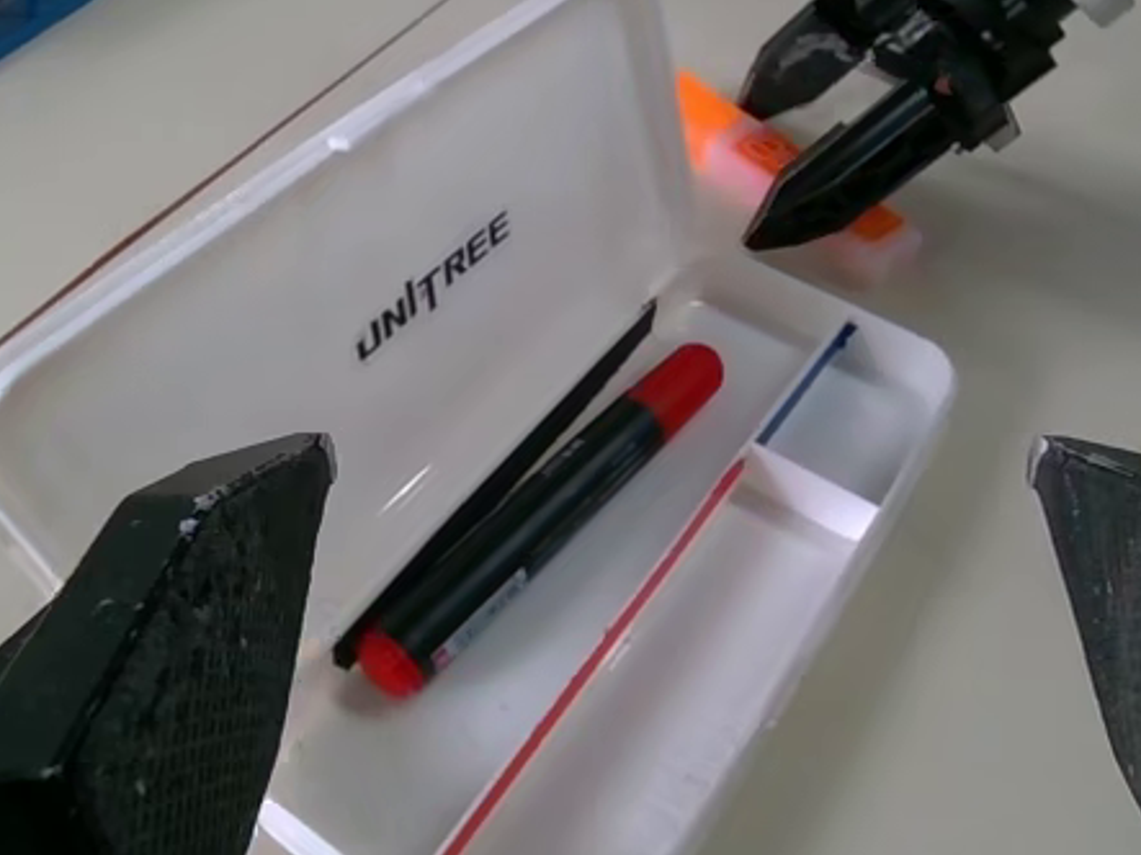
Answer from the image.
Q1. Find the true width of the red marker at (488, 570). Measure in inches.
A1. About 0.7 inches

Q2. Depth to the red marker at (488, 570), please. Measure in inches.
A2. About 9.2 inches

